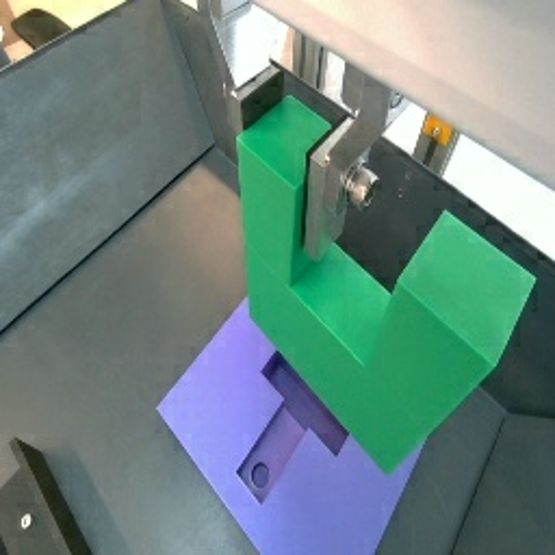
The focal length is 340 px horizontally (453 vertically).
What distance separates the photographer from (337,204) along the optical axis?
118 millimetres

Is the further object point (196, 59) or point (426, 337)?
point (196, 59)

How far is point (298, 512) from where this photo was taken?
1.047ft

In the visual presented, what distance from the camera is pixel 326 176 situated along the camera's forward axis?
0.11m

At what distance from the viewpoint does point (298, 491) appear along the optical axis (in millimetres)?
327

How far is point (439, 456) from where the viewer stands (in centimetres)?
39.1

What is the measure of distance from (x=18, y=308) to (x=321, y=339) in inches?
18.93

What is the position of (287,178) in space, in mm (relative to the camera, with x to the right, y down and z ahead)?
(6, -26, 121)

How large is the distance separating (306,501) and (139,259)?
1.136ft

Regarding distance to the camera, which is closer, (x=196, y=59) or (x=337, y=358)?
(x=337, y=358)

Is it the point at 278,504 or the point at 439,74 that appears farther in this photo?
the point at 278,504

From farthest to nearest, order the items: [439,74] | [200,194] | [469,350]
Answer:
[200,194] > [469,350] > [439,74]

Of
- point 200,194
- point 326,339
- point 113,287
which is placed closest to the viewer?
point 326,339

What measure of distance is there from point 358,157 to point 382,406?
0.08 metres

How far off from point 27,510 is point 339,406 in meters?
0.38

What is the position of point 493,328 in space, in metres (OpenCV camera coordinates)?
(0.063, 0.011, 0.095)

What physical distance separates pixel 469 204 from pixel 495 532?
24.8cm

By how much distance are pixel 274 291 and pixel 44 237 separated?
1.465ft

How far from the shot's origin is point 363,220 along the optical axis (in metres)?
0.46

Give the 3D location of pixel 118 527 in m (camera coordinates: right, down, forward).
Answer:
(-0.165, 0.202, 0.360)

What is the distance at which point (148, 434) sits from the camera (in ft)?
1.31

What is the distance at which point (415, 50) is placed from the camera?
6.5cm

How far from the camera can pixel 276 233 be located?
141 mm
